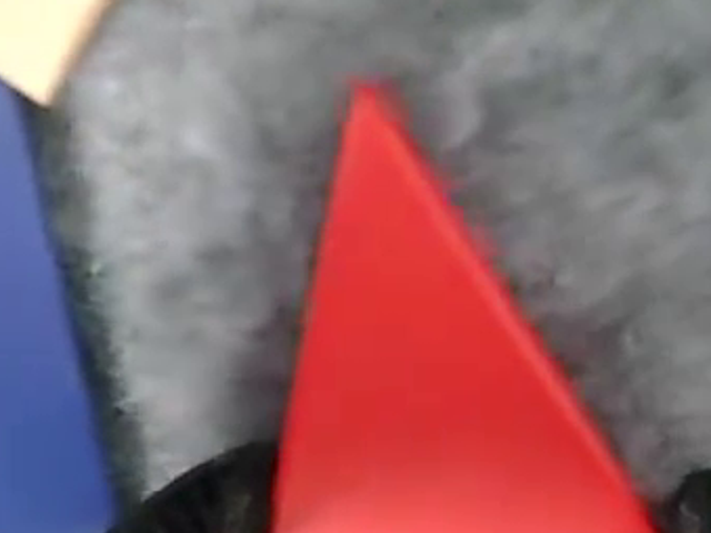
Say the depth of the red triangle at <424, 468>. Answer in millimeters.
Answer: Approx. 111mm
Determine the distance from the spot at <5, 429> to the red triangle at <424, 468>. Answer in millimeters.
Answer: Approx. 48mm
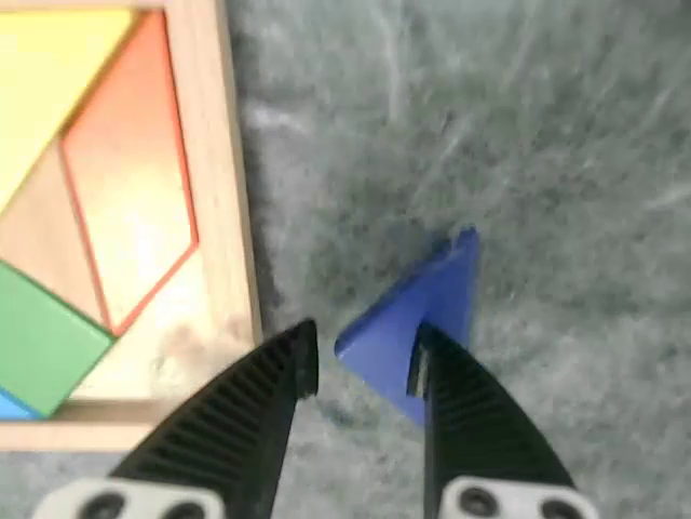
Say the depth of the tray at <228, 162>. Answer in millimeters.
Answer: Approx. 103mm
Determine the distance from the spot at <137, 311> to the tray at <228, 162>. Answer in millimeters.
Answer: Approx. 45mm
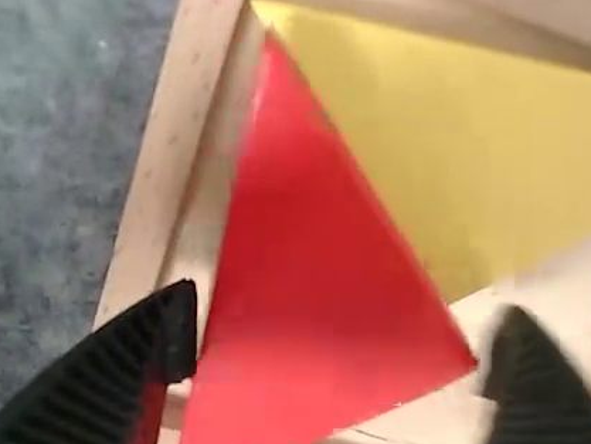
Say the depth of the yellow triangle at <469, 145>. Answer in millimeters.
Answer: Approx. 116mm
Determine the distance from the spot at <173, 24> to the yellow triangle at <469, 145>. Answer in millimeters.
Answer: Approx. 57mm
